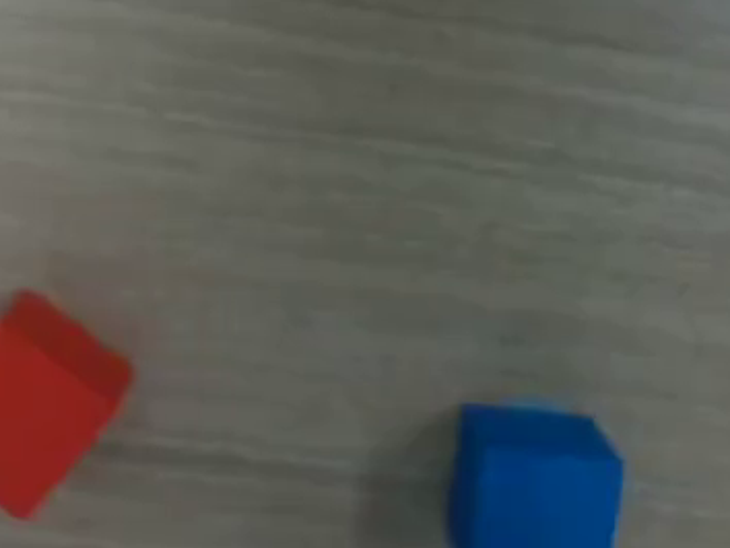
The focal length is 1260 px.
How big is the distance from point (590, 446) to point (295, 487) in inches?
2.25

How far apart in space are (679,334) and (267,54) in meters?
0.095

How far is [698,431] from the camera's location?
245 millimetres

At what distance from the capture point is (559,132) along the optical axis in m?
0.233

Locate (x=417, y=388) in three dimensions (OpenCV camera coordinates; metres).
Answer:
(0.010, 0.022, 0.241)

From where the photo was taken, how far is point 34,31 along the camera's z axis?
0.737ft

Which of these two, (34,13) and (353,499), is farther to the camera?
(353,499)

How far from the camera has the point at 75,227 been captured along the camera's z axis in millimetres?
232

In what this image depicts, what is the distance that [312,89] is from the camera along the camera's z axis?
0.229m

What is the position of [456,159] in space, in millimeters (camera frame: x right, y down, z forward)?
(17, -21, 233)

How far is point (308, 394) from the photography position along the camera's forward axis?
0.240 m

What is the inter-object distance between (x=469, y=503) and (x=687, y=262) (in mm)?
62

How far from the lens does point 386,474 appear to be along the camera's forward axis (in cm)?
24.4

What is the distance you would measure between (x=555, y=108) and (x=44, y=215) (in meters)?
0.096

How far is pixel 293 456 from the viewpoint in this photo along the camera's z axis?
242 millimetres

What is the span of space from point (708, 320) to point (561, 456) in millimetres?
45

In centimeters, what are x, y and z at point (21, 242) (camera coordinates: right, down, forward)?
(-6.2, -0.6, 23.2)

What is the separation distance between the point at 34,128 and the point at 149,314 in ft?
0.130

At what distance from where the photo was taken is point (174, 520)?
0.798 feet
